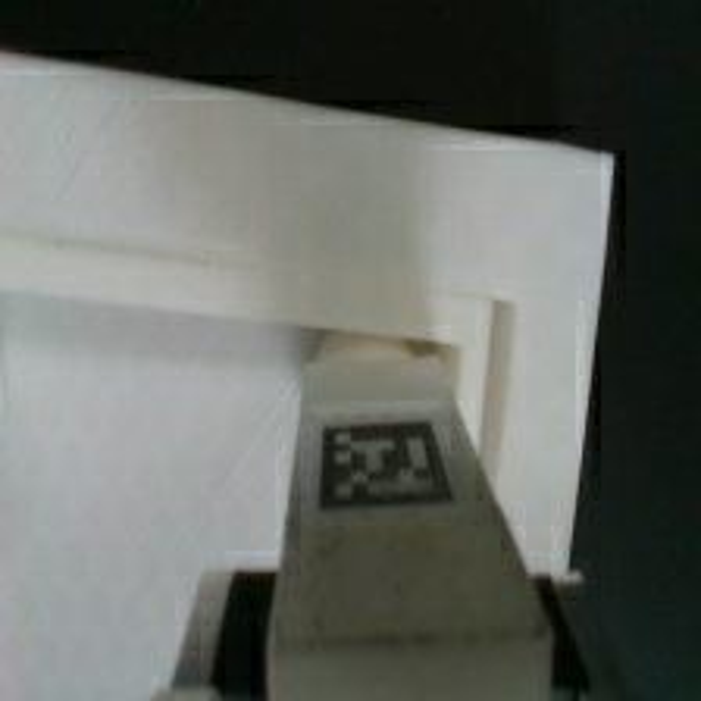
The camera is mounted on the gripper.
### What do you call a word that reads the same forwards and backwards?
It is called a palindrome.

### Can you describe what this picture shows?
A gripper finger with a square black-and-white marker reaches toward the inside corner of a white framed panel against a dark background.

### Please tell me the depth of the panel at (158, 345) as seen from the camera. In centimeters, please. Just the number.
13

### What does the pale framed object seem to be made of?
Possibly plastic or painted wood

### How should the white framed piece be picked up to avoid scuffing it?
Grip it gently by its raised rim and lift it straight up rather than dragging it.

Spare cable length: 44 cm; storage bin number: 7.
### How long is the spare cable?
44 cm

